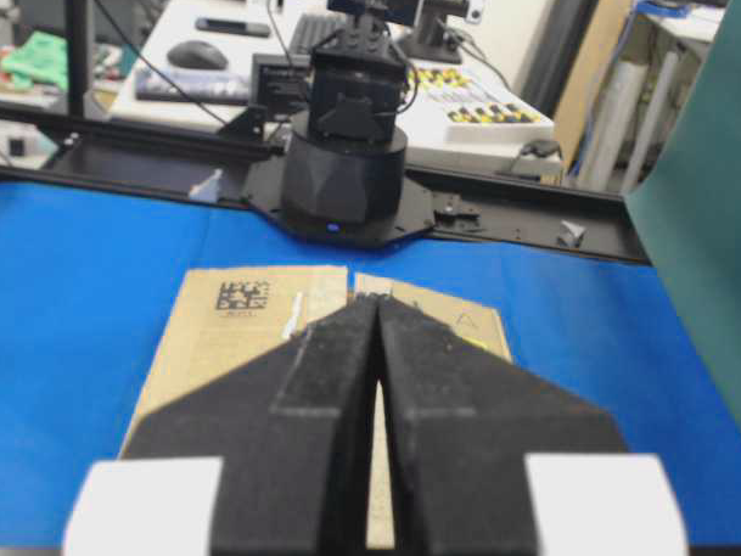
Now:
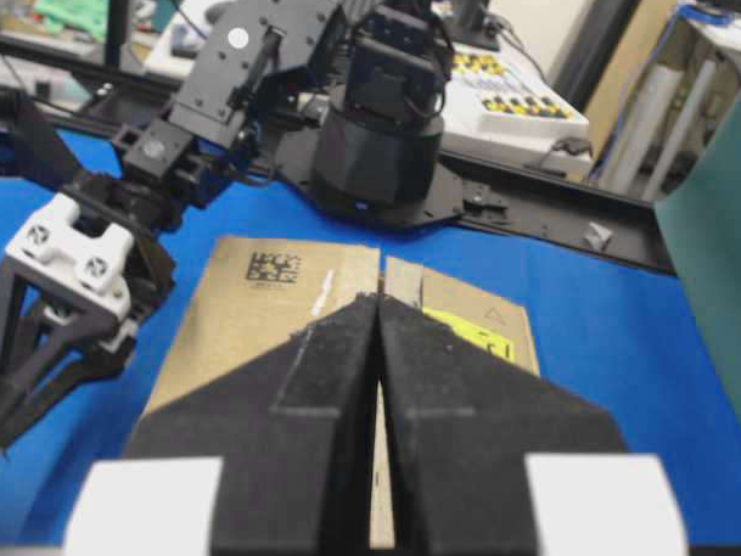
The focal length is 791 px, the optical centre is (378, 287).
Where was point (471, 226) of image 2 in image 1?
[444, 237]
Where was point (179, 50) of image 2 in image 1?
[143, 93]
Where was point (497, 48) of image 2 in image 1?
[458, 60]
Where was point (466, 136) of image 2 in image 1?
[434, 149]
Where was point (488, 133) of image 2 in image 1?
[456, 144]
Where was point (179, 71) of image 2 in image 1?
[144, 114]
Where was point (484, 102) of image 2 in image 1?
[450, 114]
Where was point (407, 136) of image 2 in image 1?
[374, 155]
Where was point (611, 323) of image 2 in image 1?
[590, 317]
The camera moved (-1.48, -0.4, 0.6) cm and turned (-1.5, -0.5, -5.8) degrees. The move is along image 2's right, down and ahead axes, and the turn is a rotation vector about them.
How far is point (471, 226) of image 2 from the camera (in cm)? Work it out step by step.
Same point in image 1: (444, 237)
Lens distortion: small
With the camera's turn undone = (444, 237) rotated by (1.5, 0.5, 5.8) degrees = (457, 223)
Disparity in x = 457 − 471 = -14 px
Pixels from centre = 457 − 378 = 79 px
Depth = (focal length × move right − pixels from centre × move ahead) ÷ disparity = (791 × (-1.48) − 79 × 0.6) ÷ (-14) = (-1170.68 − 47.4) ÷ (-14) = -1218.08 ÷ (-14) = 87.0 cm
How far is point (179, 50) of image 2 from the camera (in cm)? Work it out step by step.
Same point in image 1: (143, 93)
Lens distortion: small
With the camera's turn undone = (143, 93) rotated by (1.5, 0.5, 5.8) degrees = (171, 49)
Disparity in x = 171 − 179 = -8 px, too small to triangulate
Estimated depth ≈ 120.1 cm
